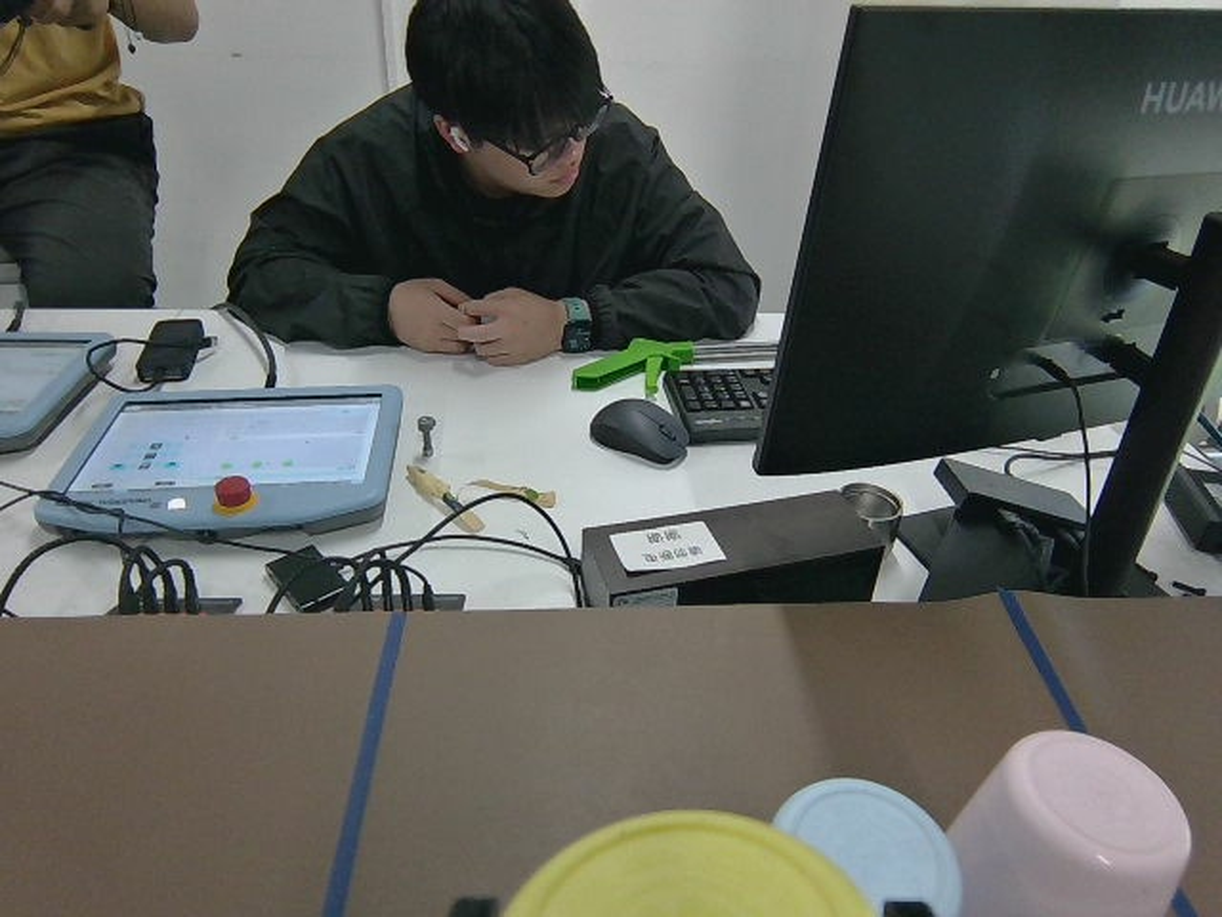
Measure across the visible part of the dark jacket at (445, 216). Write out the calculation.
Physical size ≈ 61.9 cm
Edge pixels: (253, 215), (721, 219)
Size in the image = √((721 - 253)² + (219 - 215)²) = 468 px
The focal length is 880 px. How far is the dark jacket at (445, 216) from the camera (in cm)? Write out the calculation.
Depth = focal length × physical size / size in the image = 880 × 61.9 / 468 = 116.4 cm
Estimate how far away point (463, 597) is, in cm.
69.8
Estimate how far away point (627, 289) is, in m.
1.10
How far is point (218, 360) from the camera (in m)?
1.05
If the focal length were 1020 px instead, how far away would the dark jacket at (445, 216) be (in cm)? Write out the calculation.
Depth = focal length × physical size / size in the image = 1020 × 61.9 / 468 = 134.9 cm
